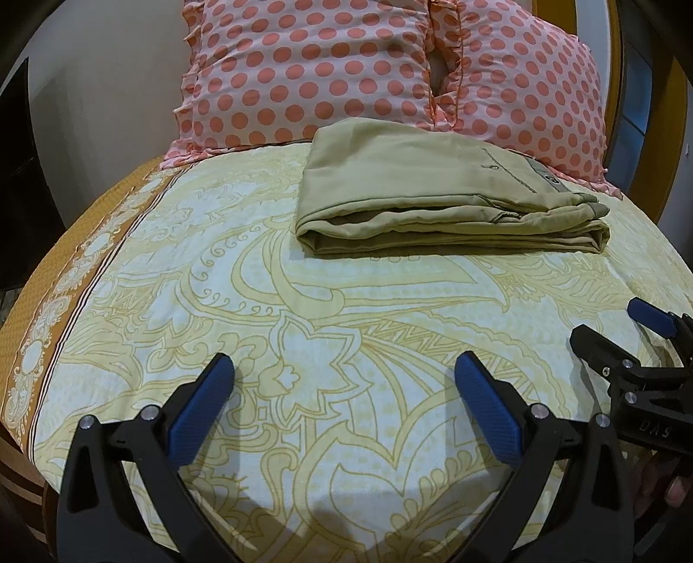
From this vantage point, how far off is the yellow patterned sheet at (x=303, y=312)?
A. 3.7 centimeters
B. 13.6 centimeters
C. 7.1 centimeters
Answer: B.
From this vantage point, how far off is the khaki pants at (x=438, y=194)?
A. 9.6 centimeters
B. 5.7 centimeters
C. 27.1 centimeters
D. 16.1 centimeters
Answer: D.
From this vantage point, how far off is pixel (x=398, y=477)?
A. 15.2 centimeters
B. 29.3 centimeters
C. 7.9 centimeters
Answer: C.
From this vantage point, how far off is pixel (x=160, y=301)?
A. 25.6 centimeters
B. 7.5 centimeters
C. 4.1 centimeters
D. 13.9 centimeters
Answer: D.
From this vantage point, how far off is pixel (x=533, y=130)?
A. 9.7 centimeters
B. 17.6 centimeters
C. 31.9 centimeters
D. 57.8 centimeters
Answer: C.
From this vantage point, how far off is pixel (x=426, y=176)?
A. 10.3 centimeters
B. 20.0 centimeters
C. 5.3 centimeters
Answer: B.
